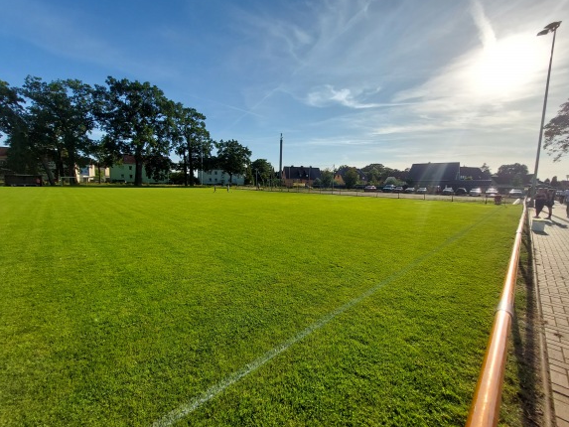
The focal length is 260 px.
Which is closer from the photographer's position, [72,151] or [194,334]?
[194,334]

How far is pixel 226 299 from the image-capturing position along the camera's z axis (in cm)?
412

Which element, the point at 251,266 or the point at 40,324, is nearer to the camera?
the point at 40,324

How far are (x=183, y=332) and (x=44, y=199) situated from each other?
965 inches

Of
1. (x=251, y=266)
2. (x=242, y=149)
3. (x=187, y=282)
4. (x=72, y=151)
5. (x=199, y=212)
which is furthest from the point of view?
(x=242, y=149)

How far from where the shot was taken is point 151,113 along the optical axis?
54978mm

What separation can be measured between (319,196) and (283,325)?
3440cm

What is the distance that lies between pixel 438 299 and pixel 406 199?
3107cm

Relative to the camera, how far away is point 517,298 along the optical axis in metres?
4.69

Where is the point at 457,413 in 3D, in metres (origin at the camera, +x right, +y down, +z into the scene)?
(1.42, 1.65, 2.19)

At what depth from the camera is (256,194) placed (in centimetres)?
3813

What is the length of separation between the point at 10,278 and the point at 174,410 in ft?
16.0

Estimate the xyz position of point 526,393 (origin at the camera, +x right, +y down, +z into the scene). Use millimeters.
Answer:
(2282, 1699, 2513)

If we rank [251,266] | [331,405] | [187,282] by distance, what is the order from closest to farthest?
1. [331,405]
2. [187,282]
3. [251,266]

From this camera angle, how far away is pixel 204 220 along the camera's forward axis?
11.6 metres

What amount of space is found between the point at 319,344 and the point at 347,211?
14.4m

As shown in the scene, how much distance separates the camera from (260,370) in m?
2.60

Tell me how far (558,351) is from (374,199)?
97.4 feet

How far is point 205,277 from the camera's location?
4983mm

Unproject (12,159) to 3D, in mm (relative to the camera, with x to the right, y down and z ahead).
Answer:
(-51338, -10193, 48262)

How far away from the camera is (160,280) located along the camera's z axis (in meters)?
4.81

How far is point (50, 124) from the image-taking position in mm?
49245
